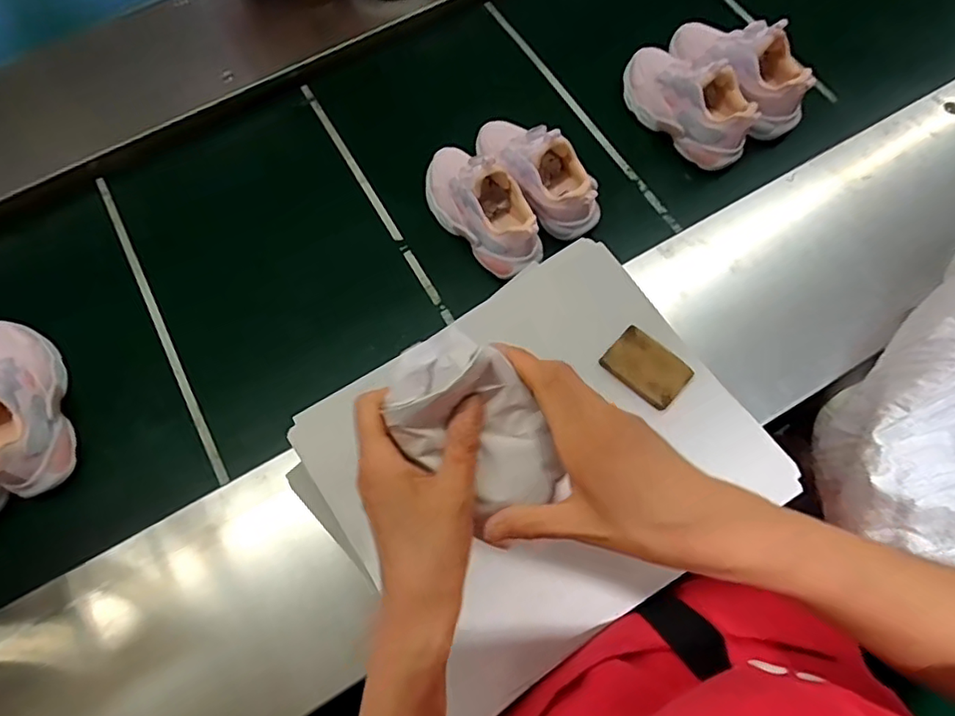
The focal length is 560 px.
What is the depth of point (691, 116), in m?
0.69
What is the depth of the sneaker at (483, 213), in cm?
67.2
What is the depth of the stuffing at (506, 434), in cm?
31.2
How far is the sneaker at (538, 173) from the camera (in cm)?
68.3
